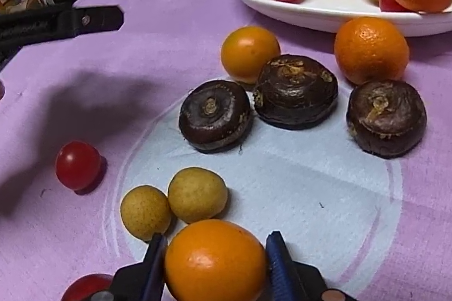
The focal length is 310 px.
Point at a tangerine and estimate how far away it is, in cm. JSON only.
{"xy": [216, 264], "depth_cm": 9.7}
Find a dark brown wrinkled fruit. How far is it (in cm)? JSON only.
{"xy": [387, 116], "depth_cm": 12.4}
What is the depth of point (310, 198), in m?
0.135
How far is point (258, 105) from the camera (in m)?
0.162
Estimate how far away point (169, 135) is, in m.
0.187
